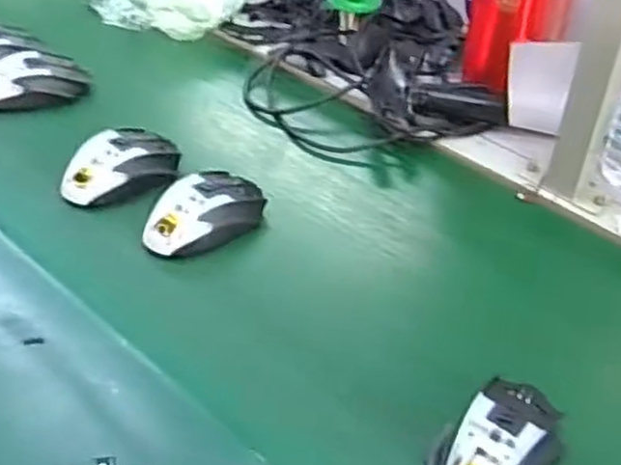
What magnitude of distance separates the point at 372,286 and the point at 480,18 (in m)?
0.38

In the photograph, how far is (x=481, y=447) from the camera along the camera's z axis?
466mm

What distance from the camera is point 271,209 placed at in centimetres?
70.1

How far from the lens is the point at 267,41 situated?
3.081 ft

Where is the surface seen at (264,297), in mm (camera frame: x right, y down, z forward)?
(-39, 58, 642)

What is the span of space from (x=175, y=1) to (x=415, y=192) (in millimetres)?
455

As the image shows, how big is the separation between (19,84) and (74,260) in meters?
0.27

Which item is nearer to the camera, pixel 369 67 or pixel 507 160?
pixel 507 160

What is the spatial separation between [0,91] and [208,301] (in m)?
0.38

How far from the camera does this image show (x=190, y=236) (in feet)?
2.12

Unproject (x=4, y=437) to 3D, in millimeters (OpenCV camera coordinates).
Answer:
(-201, 137, 504)

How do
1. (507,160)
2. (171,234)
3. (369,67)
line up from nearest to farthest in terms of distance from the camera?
(171,234), (507,160), (369,67)

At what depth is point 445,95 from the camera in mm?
803

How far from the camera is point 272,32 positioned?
3.142 feet

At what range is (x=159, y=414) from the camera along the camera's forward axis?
1.713ft

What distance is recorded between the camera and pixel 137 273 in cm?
65.5

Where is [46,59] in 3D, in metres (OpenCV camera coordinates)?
(-0.290, -0.194, 0.841)

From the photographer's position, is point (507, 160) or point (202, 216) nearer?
point (202, 216)

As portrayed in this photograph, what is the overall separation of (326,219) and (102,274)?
20.7cm

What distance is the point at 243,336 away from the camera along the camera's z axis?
619 mm

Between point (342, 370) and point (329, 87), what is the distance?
0.39 meters

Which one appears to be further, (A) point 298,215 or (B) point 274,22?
(B) point 274,22

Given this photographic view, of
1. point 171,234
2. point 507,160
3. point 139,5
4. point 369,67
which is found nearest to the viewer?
point 171,234
